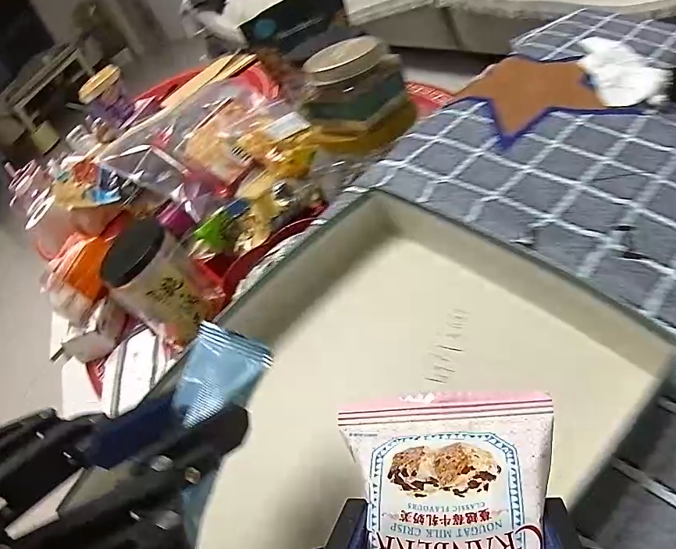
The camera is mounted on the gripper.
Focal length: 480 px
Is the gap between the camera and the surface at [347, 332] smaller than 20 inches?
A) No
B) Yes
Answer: B
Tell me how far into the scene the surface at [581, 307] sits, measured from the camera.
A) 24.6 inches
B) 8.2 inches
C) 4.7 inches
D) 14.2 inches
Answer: B
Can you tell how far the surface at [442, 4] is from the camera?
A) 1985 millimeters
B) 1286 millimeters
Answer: B
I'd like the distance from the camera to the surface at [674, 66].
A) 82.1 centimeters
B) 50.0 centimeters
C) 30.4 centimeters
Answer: C
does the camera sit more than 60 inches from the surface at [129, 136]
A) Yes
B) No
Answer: B
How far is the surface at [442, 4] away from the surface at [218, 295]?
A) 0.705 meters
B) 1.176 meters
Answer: B
